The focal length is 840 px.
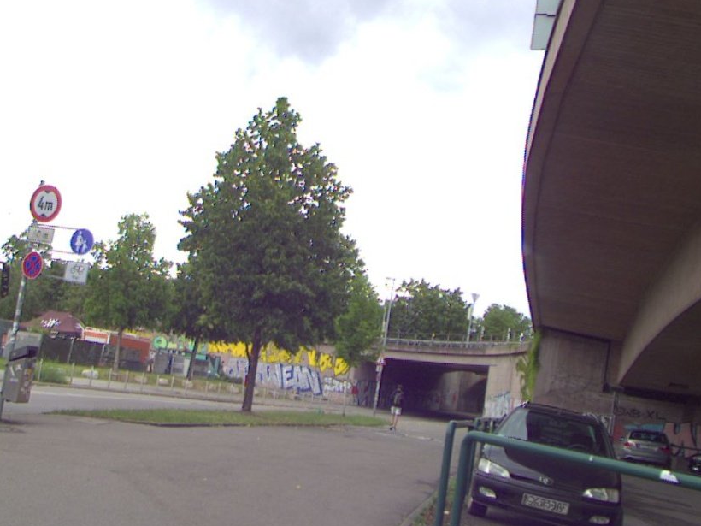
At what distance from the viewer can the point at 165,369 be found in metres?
66.8

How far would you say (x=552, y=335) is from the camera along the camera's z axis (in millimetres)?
42603

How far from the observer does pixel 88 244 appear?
1256 centimetres

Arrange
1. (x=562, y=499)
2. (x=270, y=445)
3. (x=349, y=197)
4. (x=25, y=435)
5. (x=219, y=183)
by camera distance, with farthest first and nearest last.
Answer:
1. (x=349, y=197)
2. (x=219, y=183)
3. (x=270, y=445)
4. (x=25, y=435)
5. (x=562, y=499)

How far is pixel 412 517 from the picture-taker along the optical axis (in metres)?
8.37

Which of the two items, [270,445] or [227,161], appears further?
[227,161]

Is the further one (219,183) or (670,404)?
(670,404)

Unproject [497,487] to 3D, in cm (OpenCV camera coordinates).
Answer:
(157, 236, 928)

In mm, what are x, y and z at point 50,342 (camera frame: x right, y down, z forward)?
(-19061, 4783, 51429)

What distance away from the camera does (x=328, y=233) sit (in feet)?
80.7

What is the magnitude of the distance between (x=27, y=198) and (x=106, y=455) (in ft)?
15.7

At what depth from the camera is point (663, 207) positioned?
21.0 meters

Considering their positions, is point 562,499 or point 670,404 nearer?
point 562,499

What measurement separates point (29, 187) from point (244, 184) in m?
11.5

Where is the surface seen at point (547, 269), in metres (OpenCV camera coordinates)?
(6.60, 0.28, 30.23)

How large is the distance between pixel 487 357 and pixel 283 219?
41526 millimetres

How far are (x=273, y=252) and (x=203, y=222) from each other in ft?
8.86

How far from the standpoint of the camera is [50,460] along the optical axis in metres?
9.04

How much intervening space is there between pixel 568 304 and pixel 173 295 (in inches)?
959

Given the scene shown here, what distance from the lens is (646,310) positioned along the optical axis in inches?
1175

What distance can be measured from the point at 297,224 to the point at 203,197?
3.18 metres

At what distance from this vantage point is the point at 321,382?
7815 centimetres

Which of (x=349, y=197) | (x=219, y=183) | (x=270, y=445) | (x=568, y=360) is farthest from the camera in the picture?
(x=568, y=360)
